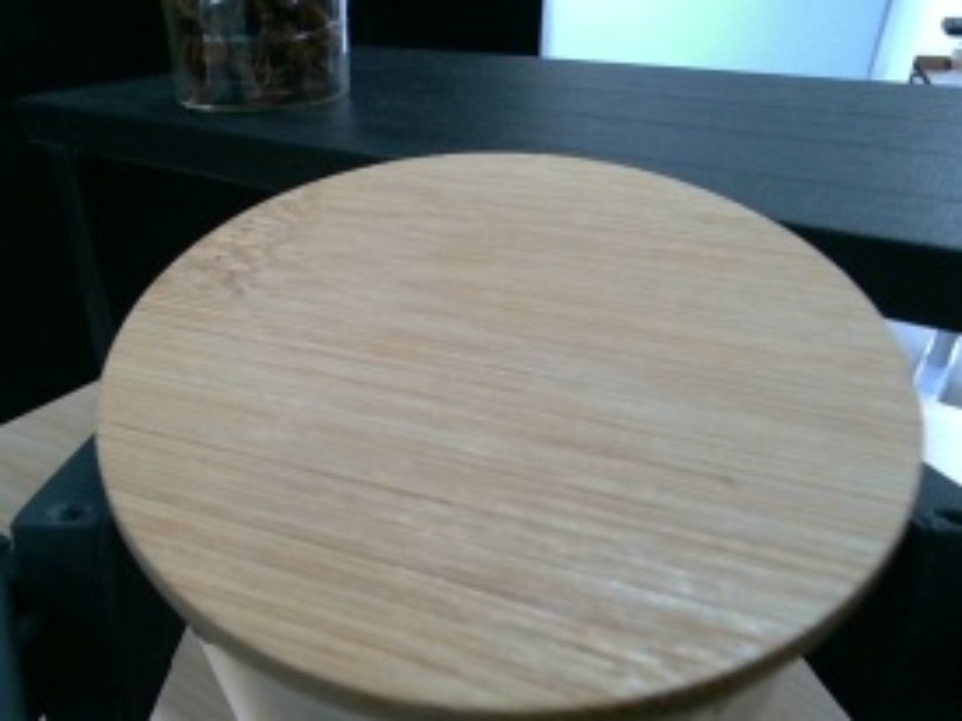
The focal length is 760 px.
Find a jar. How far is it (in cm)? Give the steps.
Position in the image: (253, 12)
Edge pixels: (169, 35), (344, 35)
Span in the image = 344 − 169 = 175 px
Actual span ≈ 6.0 cm
Depth = focal length × actual span / span in the image = 760 × 6.0 / 175 = 26.1 cm
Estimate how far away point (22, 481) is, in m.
0.440
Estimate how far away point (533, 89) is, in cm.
29.3
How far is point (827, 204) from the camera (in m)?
0.160
